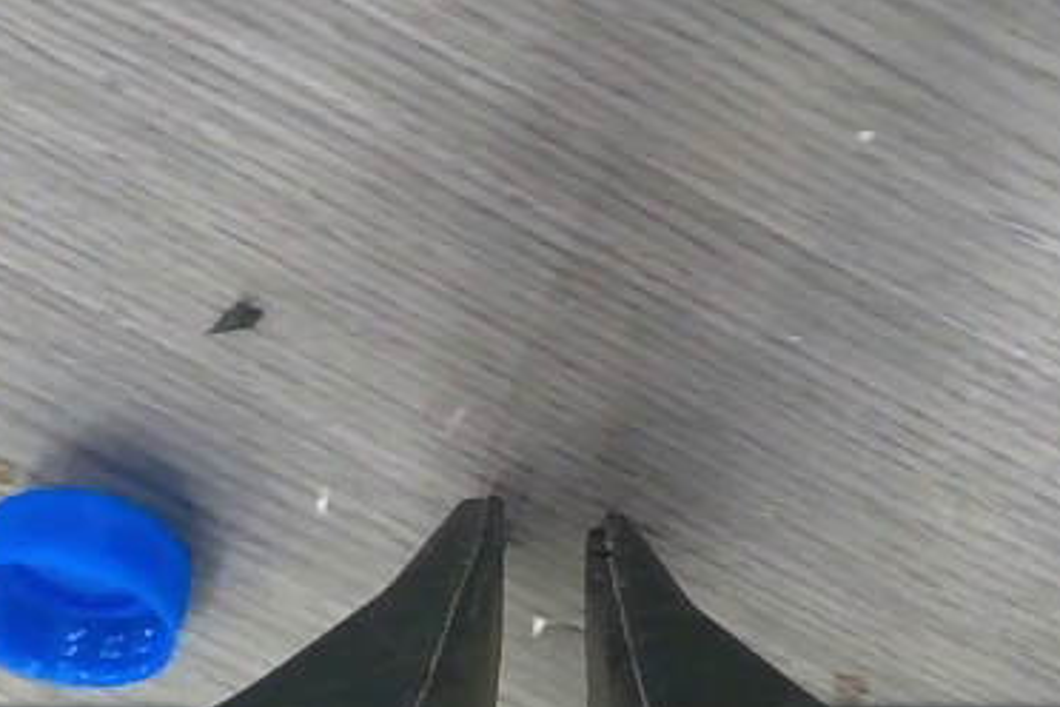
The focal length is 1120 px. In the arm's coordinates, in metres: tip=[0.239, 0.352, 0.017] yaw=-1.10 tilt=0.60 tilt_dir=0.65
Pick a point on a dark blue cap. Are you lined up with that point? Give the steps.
Dark blue cap: at (66, 585)
Spot straight below the gripper: (541, 532)
Error right in the picture ≈ -0.063 m
Error up in the picture ≈ -0.007 m
Picture right, in the arm's axes = (cos(yaw), sin(yaw)) = (cos(-1.10), sin(-1.10)) = (0.454, -0.891)
Picture up, in the arm's axes = (-sin(yaw), cos(yaw)) = (0.891, 0.454)
Move = error right × picture right + error up × picture up = -0.063 × (0.454, -0.891) + (-0.007) × (0.891, 0.454) = (-0.035, 0.053) m
Target = tip + move = (0.239, 0.352) + (-0.035, 0.053) = (0.204, 0.405) m
Length of the move = √((-0.035)² + 0.053²) = 0.064 m
Lined up (within 0.02 m)? 0.064 ≥ 0.02, so no
